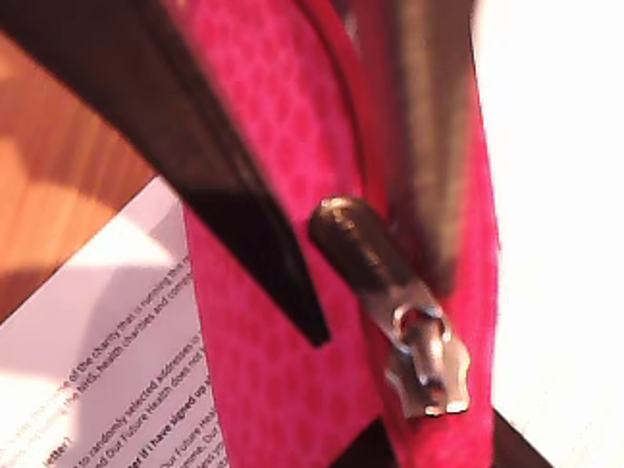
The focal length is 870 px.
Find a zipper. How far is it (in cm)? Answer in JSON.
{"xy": [361, 245], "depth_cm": 10.9}
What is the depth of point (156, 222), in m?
0.304
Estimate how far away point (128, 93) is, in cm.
9.1
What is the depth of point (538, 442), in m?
0.329
